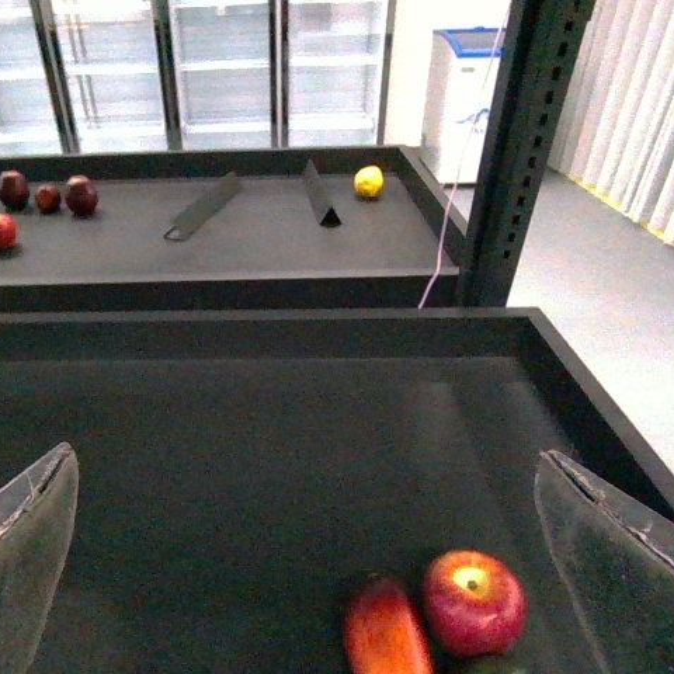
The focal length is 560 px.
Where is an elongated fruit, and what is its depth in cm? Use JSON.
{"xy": [386, 636], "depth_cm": 42.2}
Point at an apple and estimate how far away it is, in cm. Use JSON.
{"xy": [471, 603], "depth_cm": 43.2}
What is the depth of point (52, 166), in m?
1.441
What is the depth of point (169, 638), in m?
0.467
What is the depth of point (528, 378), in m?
0.747
